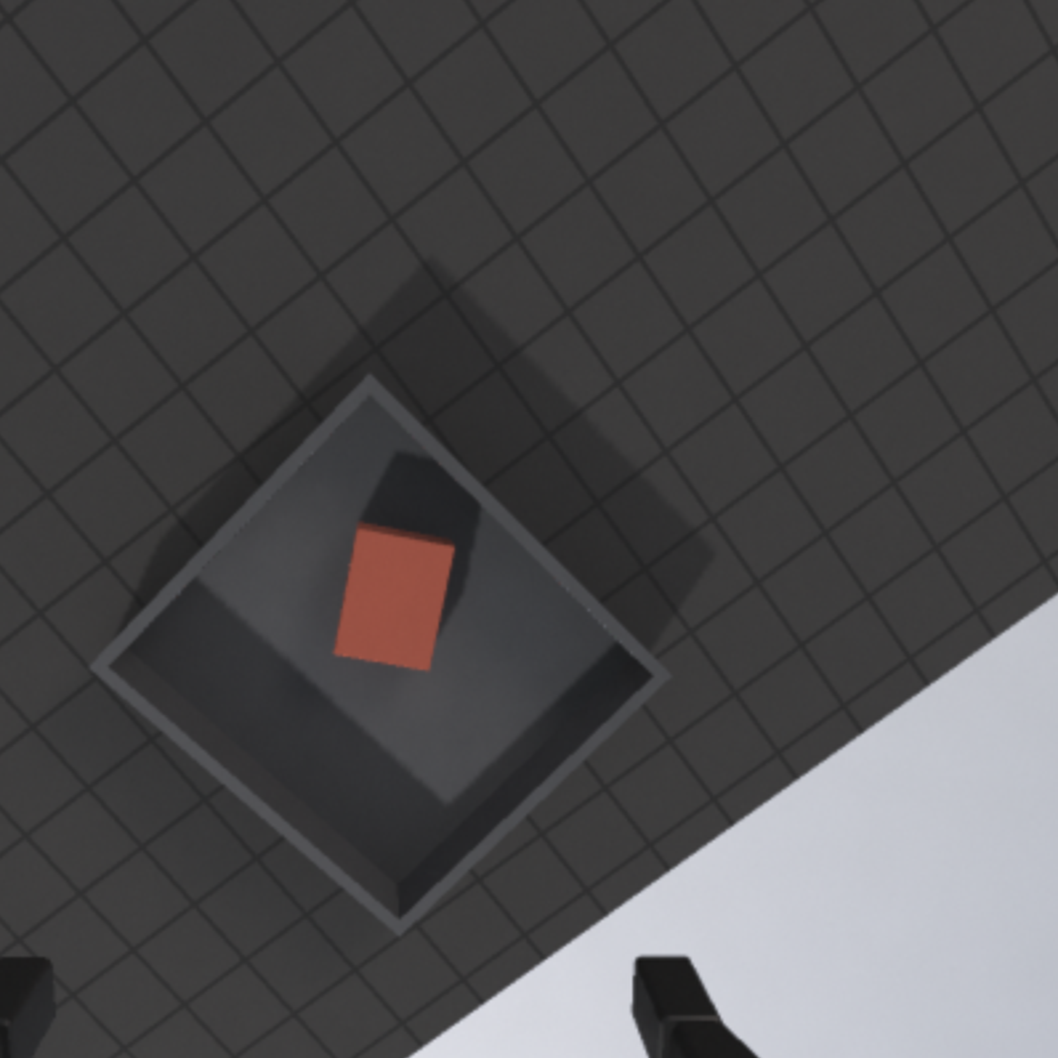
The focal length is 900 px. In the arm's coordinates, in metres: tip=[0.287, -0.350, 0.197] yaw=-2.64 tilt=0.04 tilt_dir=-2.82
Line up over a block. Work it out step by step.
Block: pixel (394, 596)
Spot straight below the gripper: (358, 650)
Gap right in the picture: about 0.014 m
Gap up in the picture: about 0.025 m
Picture right, in the arm's axes = (cos(yaw), sin(yaw)) = (cos(-2.64), sin(-2.64)) = (-0.877, -0.481)
Picture up, in the arm's axes = (-sin(yaw), cos(yaw)) = (0.481, -0.877)
Move = gap right * picture right + gap up * picture up = 0.014 * (-0.877, -0.481) + 0.025 * (0.481, -0.877) = (0.000, -0.029) m
New position = tip + move = (0.287, -0.350) + (0.000, -0.029) = (0.287, -0.379) m
Distance to move = sqrt(0.000^2 + (-0.029)^2) = 0.029 m
Already lined up (within 0.02 m)? 0.029 >= 0.02, so no
